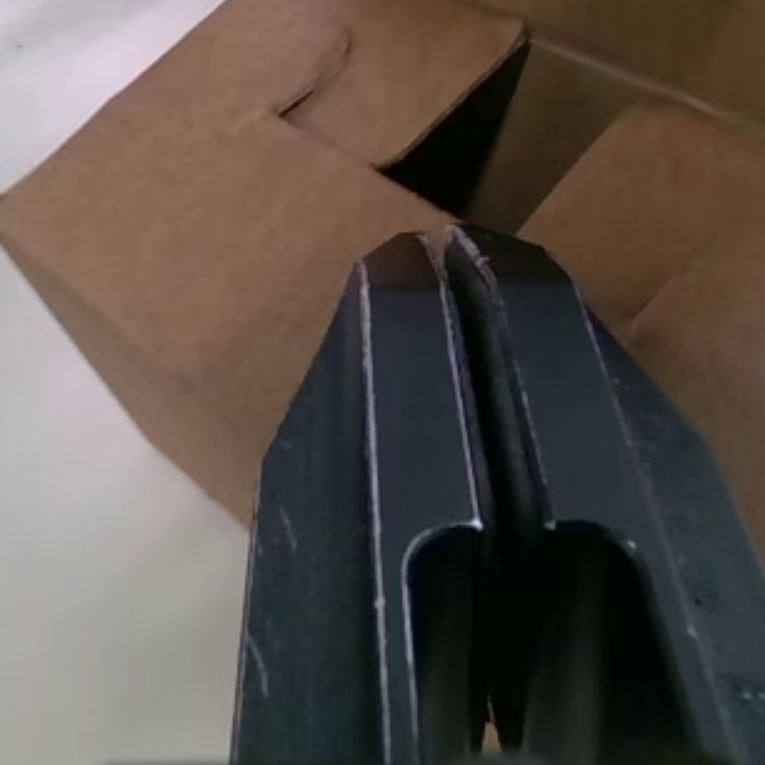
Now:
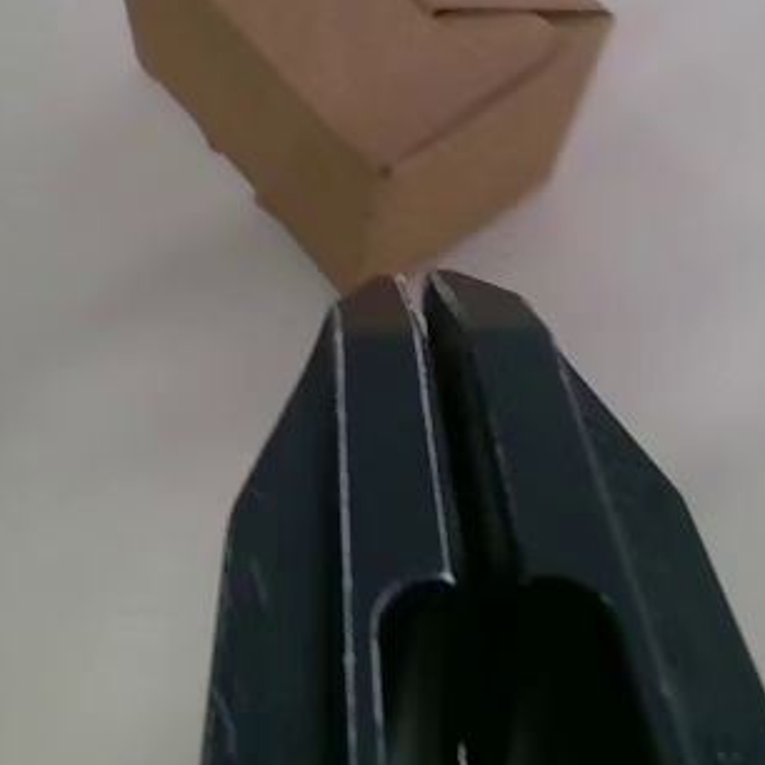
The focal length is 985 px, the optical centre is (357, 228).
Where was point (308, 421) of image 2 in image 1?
on the gripper
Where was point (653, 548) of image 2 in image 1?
on the gripper
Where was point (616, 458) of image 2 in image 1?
on the gripper
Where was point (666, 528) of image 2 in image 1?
on the gripper
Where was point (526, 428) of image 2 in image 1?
on the gripper
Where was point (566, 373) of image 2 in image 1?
on the gripper
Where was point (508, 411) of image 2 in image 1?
on the gripper
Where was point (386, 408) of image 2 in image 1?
on the gripper
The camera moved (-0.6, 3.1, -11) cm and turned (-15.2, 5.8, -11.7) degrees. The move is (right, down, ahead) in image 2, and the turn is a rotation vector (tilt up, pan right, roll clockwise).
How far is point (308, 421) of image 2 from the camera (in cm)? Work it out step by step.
Match in image 1: it moves with the camera, so can't triangulate
Depth by eye: about 7.1 cm
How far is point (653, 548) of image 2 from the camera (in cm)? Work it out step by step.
Match in image 1: it moves with the camera, so can't triangulate
Depth by eye: about 6.1 cm
